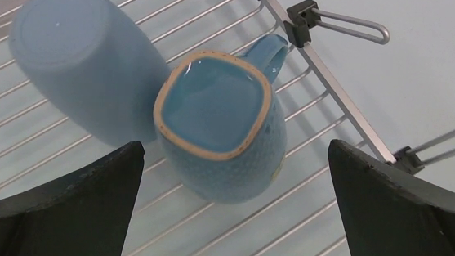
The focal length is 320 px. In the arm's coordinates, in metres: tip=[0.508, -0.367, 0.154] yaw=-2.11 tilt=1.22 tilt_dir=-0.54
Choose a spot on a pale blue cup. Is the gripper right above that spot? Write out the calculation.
Pale blue cup: pixel (220, 121)
Going straight down, the gripper lands at: (234, 149)
Error right in the picture ≈ -0.006 m
Error up in the picture ≈ 0.010 m
Picture right, in the arm's axes = (cos(yaw), sin(yaw)) = (cos(-2.11), sin(-2.11)) = (-0.513, -0.858)
Picture up, in the arm's axes = (-sin(yaw), cos(yaw)) = (0.858, -0.513)
Move = error right * picture right + error up * picture up = -0.006 * (-0.513, -0.858) + 0.010 * (0.858, -0.513) = (0.012, 0.000) m
Goal = tip + move = (0.508, -0.367) + (0.012, 0.000) = (0.520, -0.367) m
Length of the move = sqrt(0.012^2 + 0.000^2) = 0.012 m
Lined up (within 0.02 m)? 0.012 < 0.02, so yes
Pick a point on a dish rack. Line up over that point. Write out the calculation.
Dish rack: pixel (274, 248)
Going straight down, the gripper lands at: (234, 149)
Error right in the picture ≈ 0.028 m
Error up in the picture ≈ -0.053 m
Picture right, in the arm's axes = (cos(yaw), sin(yaw)) = (cos(-2.11), sin(-2.11)) = (-0.513, -0.858)
Picture up, in the arm's axes = (-sin(yaw), cos(yaw)) = (0.858, -0.513)
Move = error right * picture right + error up * picture up = 0.028 * (-0.513, -0.858) + (-0.053) * (0.858, -0.513) = (-0.060, 0.003) m
Goal = tip + move = (0.508, -0.367) + (-0.060, 0.003) = (0.448, -0.364) m
Length of the move = sqrt((-0.060)^2 + 0.003^2) = 0.060 m
Lined up to begin with (within 0.02 m)? 0.060 >= 0.02, so no
